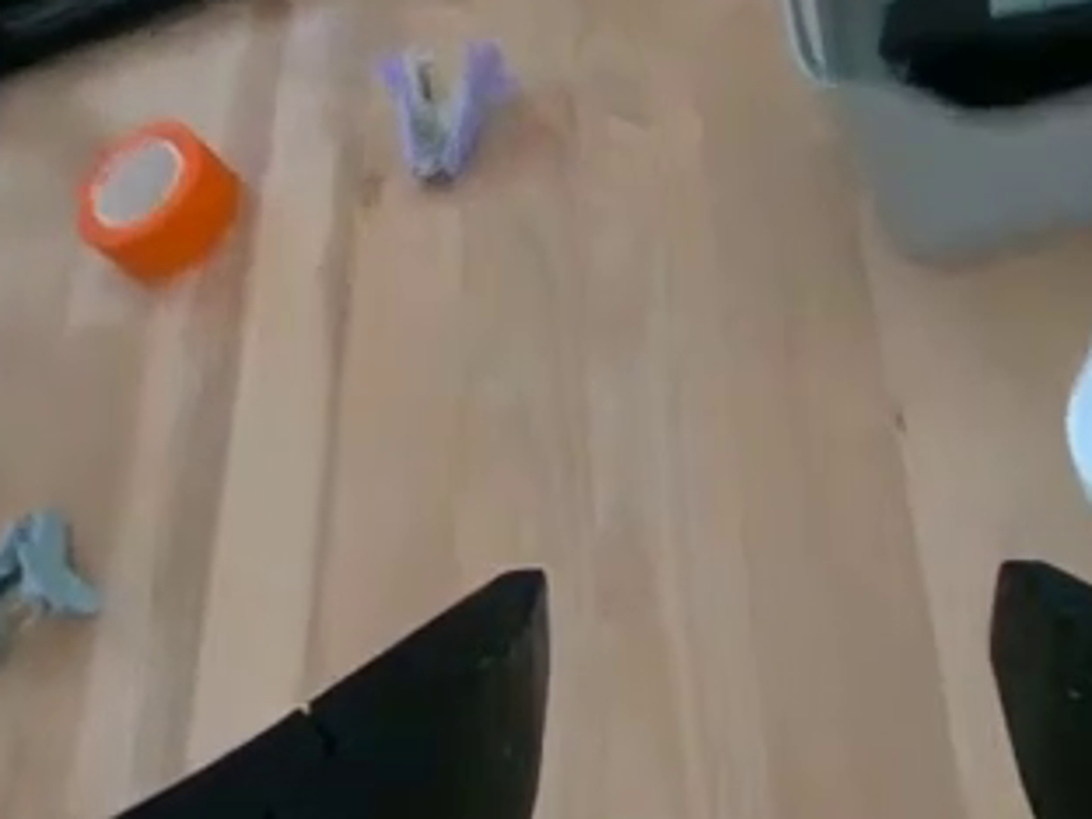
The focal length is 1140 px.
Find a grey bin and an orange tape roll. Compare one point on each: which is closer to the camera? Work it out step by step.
Grey bin: pixel (999, 176), depth ≈ 30.0 cm
Orange tape roll: pixel (159, 197), depth ≈ 45.1 cm
Comparison: 30.0 < 45.1
Closer: grey bin
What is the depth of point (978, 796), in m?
0.272
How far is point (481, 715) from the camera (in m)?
0.079
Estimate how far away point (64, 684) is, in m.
0.385
